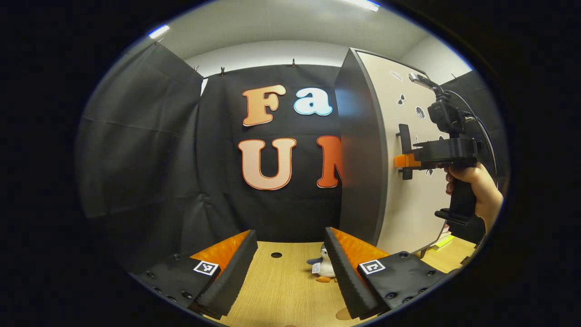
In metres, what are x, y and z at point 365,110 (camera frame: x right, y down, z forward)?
(0.225, -0.185, 0.361)

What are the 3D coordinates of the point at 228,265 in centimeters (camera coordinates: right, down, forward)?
(-4.4, 8.2, 7.1)

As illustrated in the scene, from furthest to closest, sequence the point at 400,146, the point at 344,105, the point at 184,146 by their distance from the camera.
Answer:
the point at 184,146 → the point at 344,105 → the point at 400,146

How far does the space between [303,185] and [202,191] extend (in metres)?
0.598

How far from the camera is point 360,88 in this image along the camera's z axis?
35.9cm

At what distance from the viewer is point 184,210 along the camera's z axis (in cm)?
58.5

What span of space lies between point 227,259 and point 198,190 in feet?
2.635

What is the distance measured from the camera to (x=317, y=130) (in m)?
0.786

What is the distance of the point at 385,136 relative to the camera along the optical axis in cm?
29.8

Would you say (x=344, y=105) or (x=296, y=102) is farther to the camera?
(x=296, y=102)

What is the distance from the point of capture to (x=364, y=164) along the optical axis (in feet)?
1.320

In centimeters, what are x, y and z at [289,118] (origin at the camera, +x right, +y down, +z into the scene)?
(-0.1, -30.8, 80.3)

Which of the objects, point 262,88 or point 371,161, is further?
point 262,88

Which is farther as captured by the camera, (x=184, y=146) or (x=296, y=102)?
(x=296, y=102)

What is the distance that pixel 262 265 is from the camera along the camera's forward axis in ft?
1.640

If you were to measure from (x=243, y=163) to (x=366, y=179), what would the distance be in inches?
25.87

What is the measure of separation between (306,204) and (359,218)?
1.272ft

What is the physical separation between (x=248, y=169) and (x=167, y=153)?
48.0 cm

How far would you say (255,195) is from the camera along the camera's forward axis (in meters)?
0.805

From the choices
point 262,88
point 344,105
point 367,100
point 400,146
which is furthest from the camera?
point 262,88

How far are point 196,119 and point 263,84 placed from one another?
1.705 ft

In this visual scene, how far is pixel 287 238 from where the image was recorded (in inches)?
30.78

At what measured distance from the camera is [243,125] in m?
0.814
